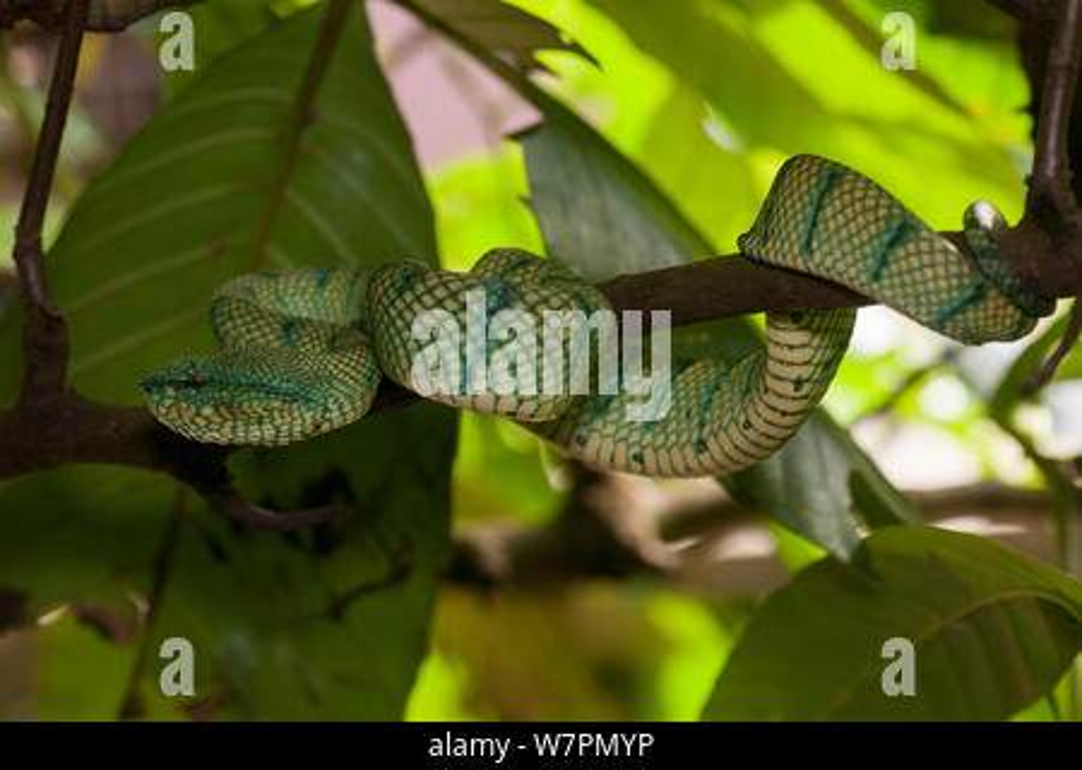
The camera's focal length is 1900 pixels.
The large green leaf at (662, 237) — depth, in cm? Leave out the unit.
43.0

